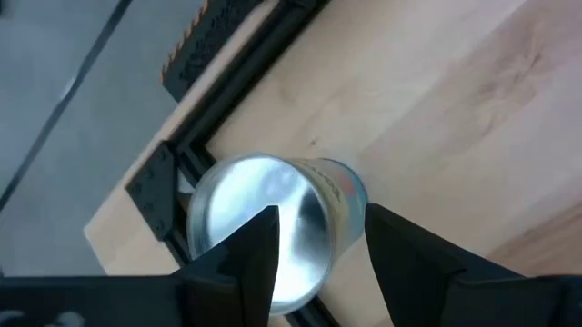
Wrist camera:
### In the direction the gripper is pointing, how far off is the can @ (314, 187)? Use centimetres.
Approximately 1.4 centimetres.

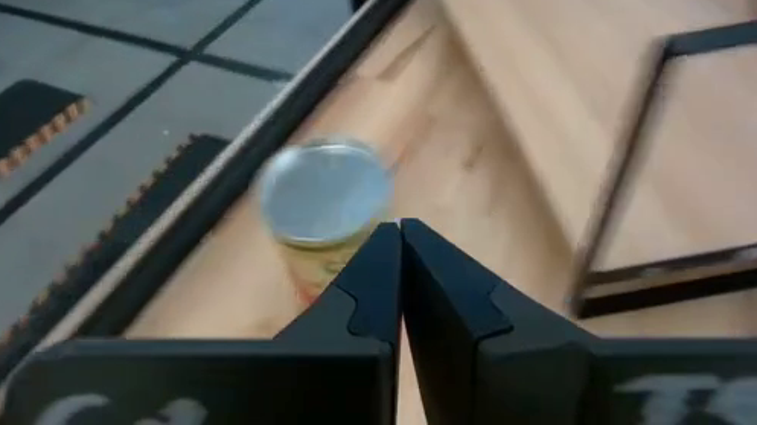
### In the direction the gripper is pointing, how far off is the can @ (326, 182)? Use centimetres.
Approximately 13.4 centimetres.

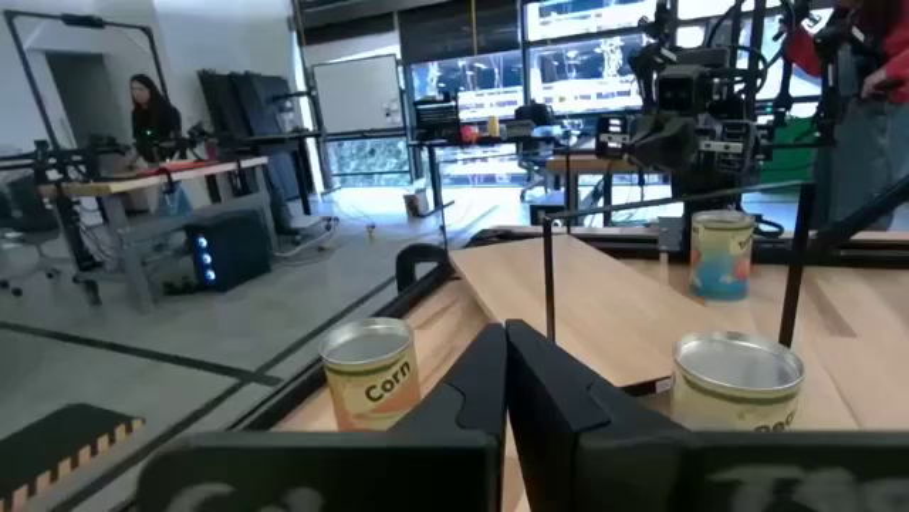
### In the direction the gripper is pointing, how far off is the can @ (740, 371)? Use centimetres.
Approximately 13.2 centimetres.

